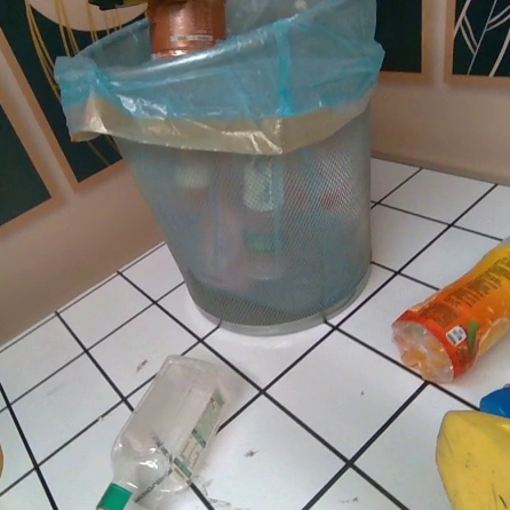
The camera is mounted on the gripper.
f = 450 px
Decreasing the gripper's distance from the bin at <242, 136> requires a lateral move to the right.
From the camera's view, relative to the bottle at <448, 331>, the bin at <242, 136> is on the left.
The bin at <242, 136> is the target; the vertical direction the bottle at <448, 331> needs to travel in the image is up.
